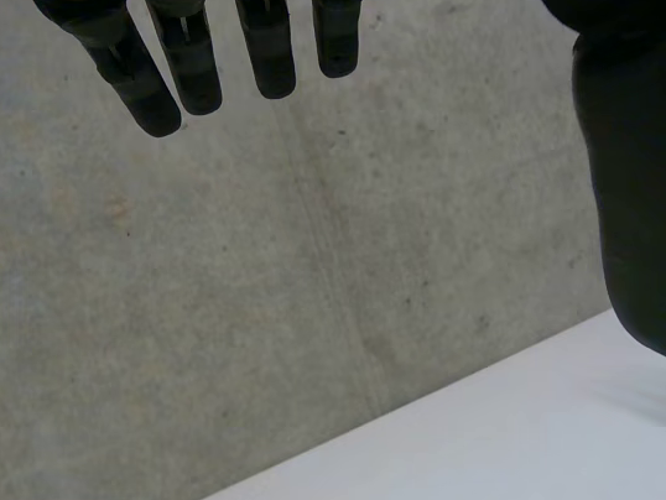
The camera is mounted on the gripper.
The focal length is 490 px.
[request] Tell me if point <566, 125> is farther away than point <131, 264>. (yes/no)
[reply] yes
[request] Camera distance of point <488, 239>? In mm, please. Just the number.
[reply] 780
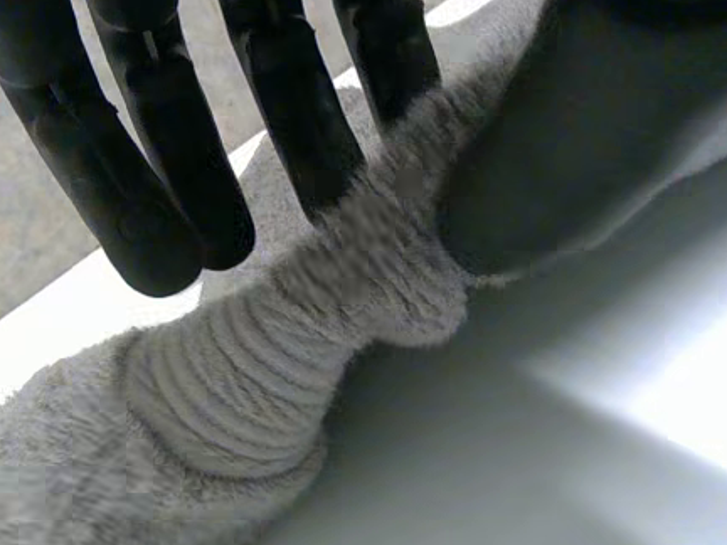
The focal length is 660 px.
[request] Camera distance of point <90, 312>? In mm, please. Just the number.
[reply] 513
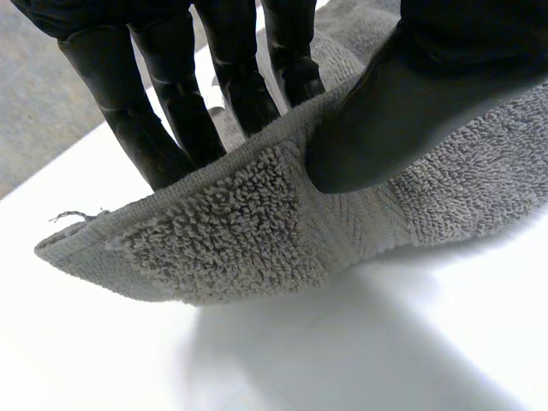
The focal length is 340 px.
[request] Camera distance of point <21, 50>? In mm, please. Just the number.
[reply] 467
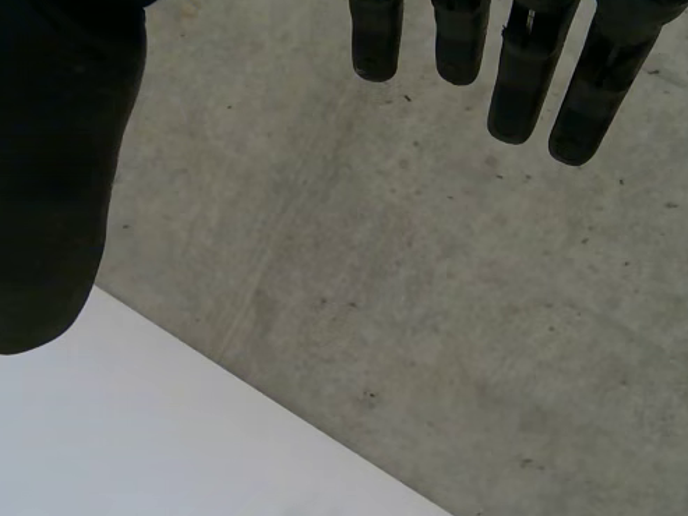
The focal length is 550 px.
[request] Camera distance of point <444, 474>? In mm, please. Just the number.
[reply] 673
